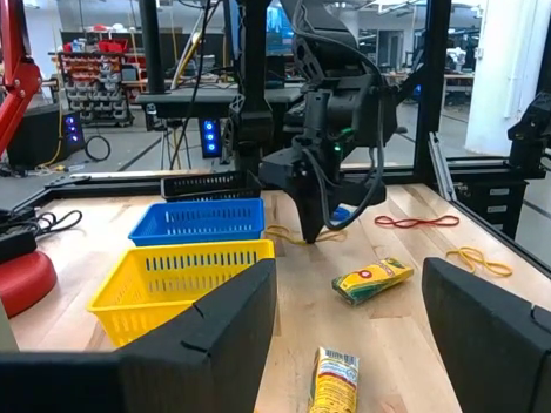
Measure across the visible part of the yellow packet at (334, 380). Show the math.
Actual span ≈ 3.3 cm
Opposite edges: (312, 379), (357, 382)
Span in the image = √((357 − 312)² + (382 − 379)²) = 45 px
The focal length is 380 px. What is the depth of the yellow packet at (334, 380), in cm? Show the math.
Distance from the camera = focal length × actual span ÷ span in the image = 380 × 3.3 ÷ 45 = 27.9 cm
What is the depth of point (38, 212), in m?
0.630
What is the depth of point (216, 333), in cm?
6.3
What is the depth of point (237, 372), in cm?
7.0
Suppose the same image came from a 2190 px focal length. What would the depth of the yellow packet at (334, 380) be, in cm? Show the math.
Distance from the camera = focal length × actual span ÷ span in the image = 2190 × 3.3 ÷ 45 = 160.6 cm
